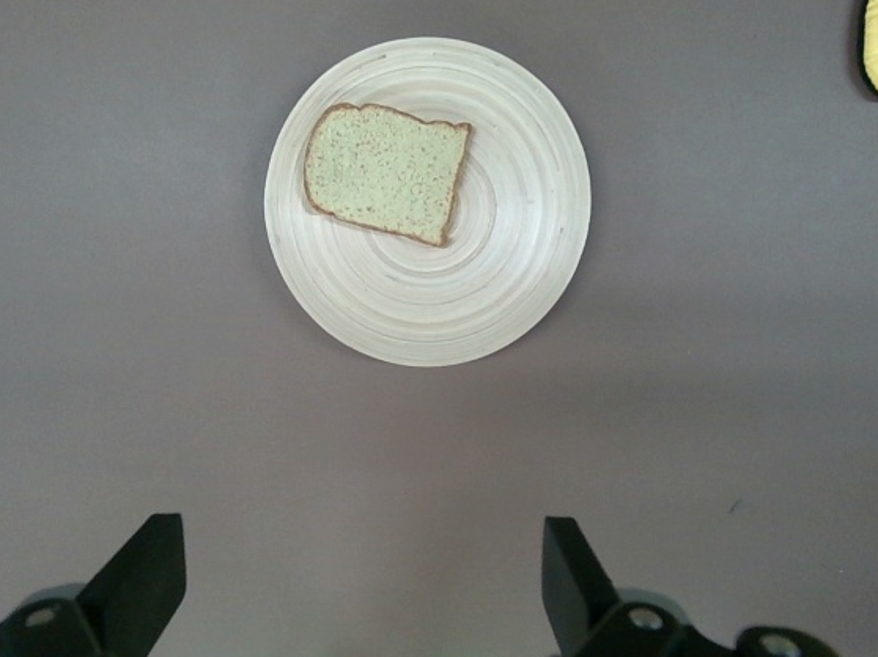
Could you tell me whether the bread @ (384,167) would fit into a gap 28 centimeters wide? Yep.
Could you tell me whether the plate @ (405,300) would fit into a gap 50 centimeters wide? Yep.
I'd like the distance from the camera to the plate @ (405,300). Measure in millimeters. 607 millimeters.
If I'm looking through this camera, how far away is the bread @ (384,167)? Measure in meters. 0.567 meters.
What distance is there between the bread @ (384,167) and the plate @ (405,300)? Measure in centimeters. 13.1 centimeters.
